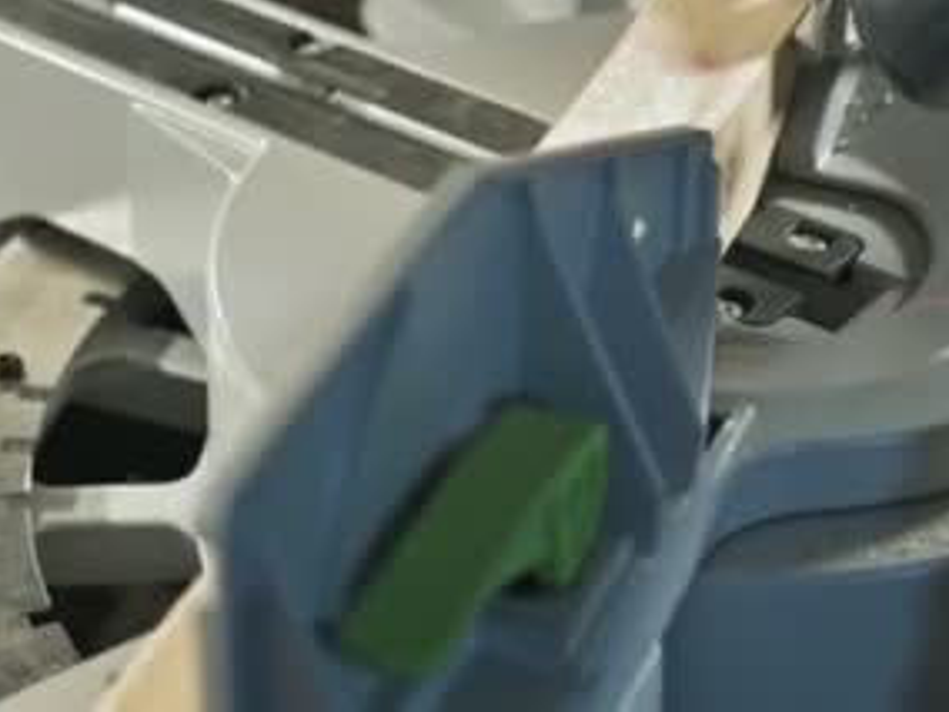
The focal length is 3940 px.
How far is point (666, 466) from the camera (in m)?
0.998
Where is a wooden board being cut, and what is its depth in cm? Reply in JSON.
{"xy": [716, 41], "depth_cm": 121.5}
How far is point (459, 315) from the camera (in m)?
0.925
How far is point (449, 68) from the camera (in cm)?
128.2
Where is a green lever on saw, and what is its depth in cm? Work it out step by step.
Position in the image: (482, 539)
Edge pixels: (362, 663), (599, 426)
Size in the image = sqrt((599 - 362)**2 + (663 - 426)**2) = 335 px
Physical size ~ 7.8 cm
Distance from the camera = focal length * physical size / size in the image = 3940 * 7.8 / 335 = 91.7 cm
